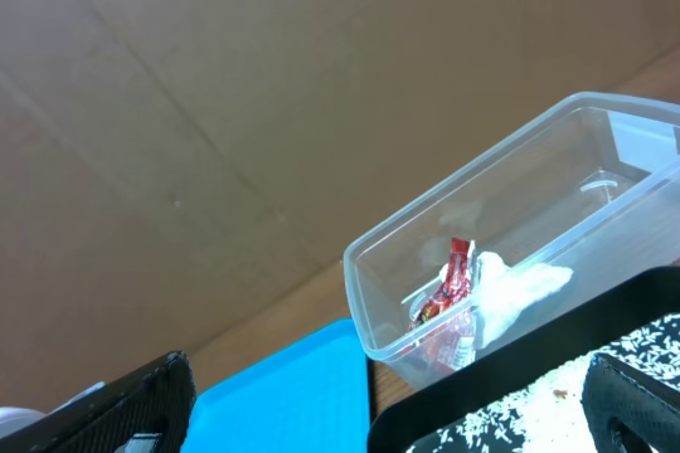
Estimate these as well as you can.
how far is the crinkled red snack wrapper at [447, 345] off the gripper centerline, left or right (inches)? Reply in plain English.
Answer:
The lateral move that lines the hand up with the crinkled red snack wrapper at [447, 345] is 2 in to the right.
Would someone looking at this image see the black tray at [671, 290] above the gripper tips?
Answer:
Yes.
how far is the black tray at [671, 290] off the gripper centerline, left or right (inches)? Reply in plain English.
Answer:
The lateral move that lines the hand up with the black tray at [671, 290] is 8 in to the right.
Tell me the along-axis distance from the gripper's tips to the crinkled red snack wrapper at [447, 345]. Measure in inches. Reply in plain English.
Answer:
In the gripper's forward direction, the gap from the tips to the crinkled red snack wrapper at [447, 345] measures 7 in.
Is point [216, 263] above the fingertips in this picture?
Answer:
Yes.
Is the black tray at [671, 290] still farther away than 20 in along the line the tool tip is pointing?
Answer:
No
